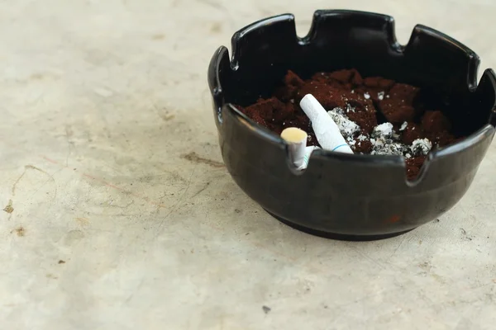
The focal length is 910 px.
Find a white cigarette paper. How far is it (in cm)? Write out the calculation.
Position in the image: (324, 126)
Opposite edges: (304, 96), (346, 153)
Size in the image = sqrt((346 - 304)^2 + (153 - 96)^2) = 71 px
Actual size ≈ 2.6 cm
Depth = focal length * actual size / size in the image = 910 * 2.6 / 71 = 33.3 cm
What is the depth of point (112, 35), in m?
0.440
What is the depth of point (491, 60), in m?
0.423
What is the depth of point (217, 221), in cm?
33.4
